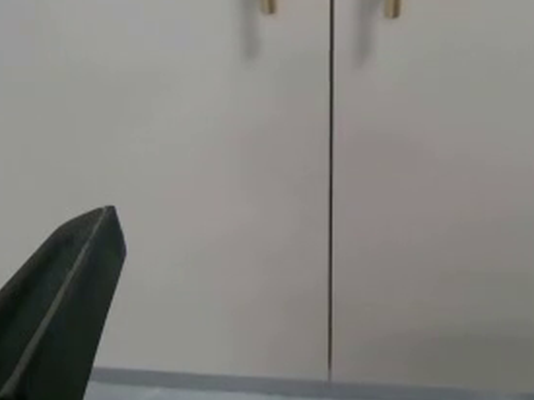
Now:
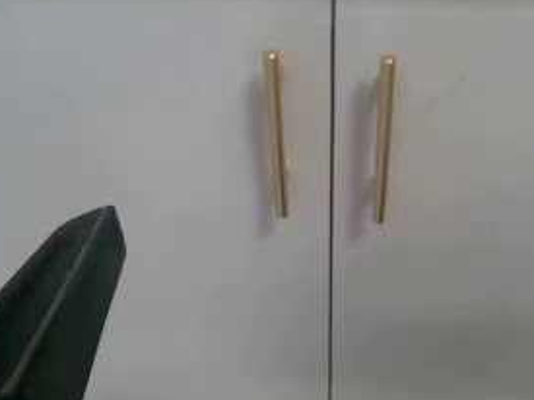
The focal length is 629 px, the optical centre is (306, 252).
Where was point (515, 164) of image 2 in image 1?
out of view
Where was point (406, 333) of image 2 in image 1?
[423, 203]
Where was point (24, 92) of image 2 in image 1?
out of view
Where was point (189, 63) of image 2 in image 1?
out of view
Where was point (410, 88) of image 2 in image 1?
out of view
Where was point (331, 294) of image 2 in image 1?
[331, 147]
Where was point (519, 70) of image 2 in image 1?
out of view
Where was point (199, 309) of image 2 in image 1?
[171, 175]
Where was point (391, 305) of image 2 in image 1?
[404, 162]
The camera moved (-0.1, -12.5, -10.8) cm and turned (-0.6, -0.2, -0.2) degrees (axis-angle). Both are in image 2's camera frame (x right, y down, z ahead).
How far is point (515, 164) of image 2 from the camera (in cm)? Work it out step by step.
Match in image 1: out of view, so can't triangulate
Depth: about 47.2 cm
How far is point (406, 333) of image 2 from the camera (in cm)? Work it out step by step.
Match in image 1: (423, 203)
Lens distortion: small
Corrected for the turn = (423, 203) rotated by (0.6, 0.2, 0.2) degrees = (426, 197)
Shift in y = 197 - 333 = -136 px
Pixels from centre = 197 - 252 = -55 px
Depth = (focal length * move down - pixels from centre * move ahead) / shift = (629 * (-12.5) - (-55) * (-10.8)) / (-136) = (-7862.5 - 594) / (-136) = -8456.5 / (-136) = 62.2 cm
